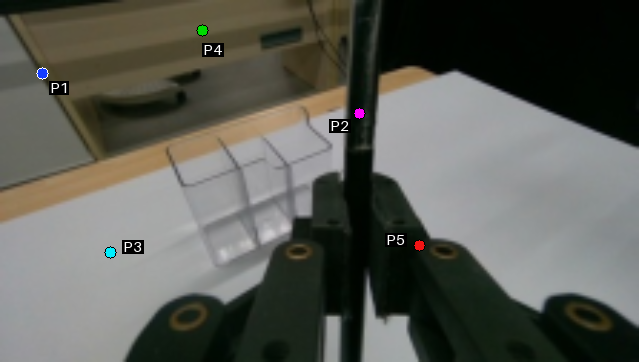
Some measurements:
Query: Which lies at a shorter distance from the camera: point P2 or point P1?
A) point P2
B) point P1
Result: A
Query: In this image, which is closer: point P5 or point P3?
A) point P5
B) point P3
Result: A
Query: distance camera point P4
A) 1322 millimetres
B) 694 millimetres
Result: A
